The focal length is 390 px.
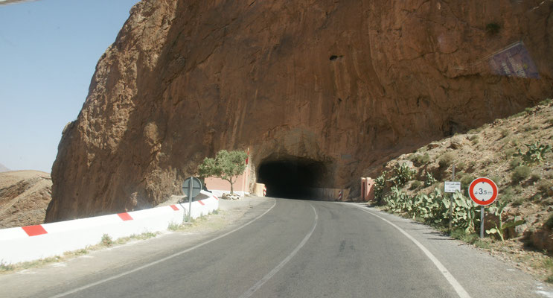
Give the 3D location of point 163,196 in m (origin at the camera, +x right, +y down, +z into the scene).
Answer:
(-12.64, 5.28, 44.06)

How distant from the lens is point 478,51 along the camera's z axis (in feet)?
107

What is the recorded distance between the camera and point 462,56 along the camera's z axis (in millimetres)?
33344

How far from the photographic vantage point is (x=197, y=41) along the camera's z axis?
47125 mm

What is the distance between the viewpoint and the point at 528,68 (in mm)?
31000

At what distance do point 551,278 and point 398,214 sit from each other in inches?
565

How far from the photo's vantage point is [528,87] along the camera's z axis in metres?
30.9

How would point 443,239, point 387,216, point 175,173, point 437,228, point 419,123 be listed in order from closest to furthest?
point 443,239 < point 437,228 < point 387,216 < point 419,123 < point 175,173

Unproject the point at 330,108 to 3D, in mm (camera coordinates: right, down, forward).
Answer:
(5925, -4485, 43594)

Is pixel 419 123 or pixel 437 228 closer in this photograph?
pixel 437 228

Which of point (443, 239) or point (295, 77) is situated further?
point (295, 77)

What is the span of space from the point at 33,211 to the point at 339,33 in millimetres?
56435

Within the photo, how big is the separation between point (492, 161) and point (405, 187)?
8236mm

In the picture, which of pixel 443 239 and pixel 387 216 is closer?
pixel 443 239

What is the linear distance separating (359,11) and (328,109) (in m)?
10.5

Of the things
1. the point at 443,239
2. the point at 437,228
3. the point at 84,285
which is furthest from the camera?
the point at 437,228

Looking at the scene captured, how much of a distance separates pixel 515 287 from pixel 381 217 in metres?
12.2

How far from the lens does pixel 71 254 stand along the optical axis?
874cm

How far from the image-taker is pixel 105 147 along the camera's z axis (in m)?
48.7

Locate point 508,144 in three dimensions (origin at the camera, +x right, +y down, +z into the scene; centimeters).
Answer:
(1311, -27, 2227)

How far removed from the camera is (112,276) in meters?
6.93

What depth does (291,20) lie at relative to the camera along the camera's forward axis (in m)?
43.4

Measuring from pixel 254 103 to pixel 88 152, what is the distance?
22.8 meters
